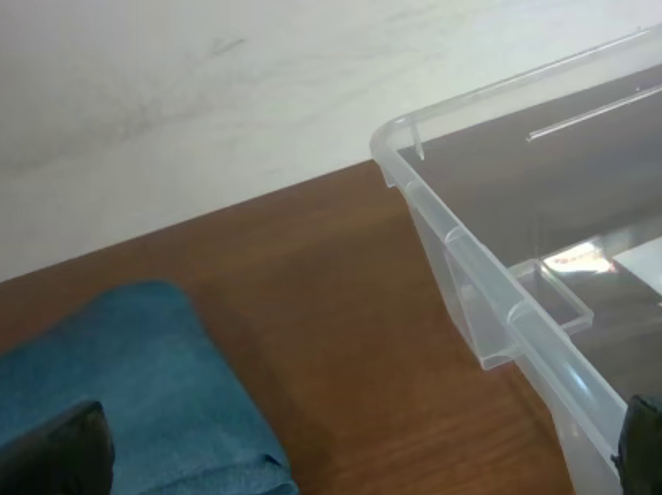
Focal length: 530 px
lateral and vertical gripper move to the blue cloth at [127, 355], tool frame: Left: 155 millimetres and down: 139 millimetres.
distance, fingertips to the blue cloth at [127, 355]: 285 millimetres.
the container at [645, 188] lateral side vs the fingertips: Right.
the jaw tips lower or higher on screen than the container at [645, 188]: Lower.
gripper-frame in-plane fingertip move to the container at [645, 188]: Right: 193 millimetres and down: 57 millimetres.
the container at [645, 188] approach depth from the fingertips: 277 millimetres.
